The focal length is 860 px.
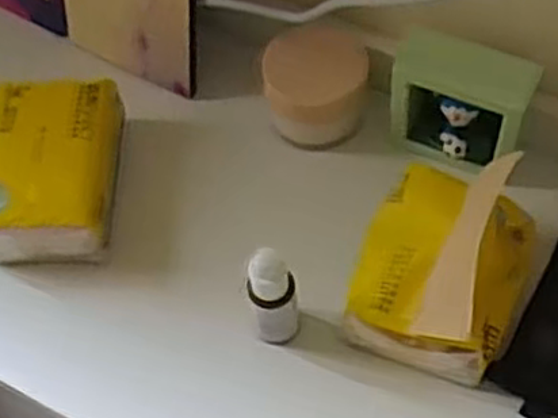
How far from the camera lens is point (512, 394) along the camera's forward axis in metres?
0.575

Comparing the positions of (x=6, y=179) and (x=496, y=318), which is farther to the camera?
(x=6, y=179)

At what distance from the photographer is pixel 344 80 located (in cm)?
67.7

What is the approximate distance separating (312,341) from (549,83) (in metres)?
0.256

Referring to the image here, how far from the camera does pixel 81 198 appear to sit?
0.641m

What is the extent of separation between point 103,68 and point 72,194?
0.171m

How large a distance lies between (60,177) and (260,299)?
0.185 meters

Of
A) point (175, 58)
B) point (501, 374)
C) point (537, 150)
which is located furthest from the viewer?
point (175, 58)

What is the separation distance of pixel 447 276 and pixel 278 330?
12.5cm

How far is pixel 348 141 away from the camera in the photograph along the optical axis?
0.700 meters

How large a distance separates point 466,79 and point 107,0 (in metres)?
0.307

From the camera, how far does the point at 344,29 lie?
667 mm

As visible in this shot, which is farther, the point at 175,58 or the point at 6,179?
the point at 175,58

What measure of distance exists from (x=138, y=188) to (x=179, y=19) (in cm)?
13.8

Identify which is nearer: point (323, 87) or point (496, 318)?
point (496, 318)

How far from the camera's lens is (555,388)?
573 mm

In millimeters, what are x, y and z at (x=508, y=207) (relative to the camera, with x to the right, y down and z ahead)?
(163, -1, 607)

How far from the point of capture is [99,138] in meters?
0.664

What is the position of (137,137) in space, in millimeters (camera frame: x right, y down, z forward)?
(-115, -58, 710)

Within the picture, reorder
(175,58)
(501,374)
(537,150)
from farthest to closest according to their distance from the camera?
(175,58), (537,150), (501,374)

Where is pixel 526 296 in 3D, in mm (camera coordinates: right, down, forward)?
(176, 63, 609)

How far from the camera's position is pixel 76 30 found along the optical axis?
76.2 centimetres

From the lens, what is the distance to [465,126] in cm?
66.9
